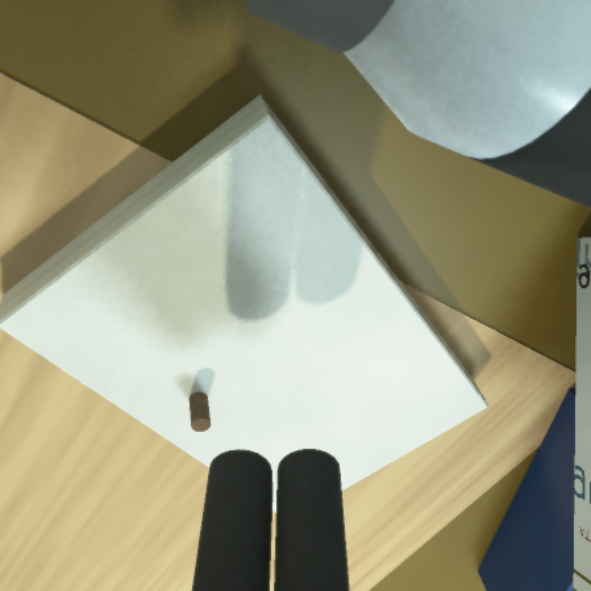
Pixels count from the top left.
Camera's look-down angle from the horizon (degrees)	52
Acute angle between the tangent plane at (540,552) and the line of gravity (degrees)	0
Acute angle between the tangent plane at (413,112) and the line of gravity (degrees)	25
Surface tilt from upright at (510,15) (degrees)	67
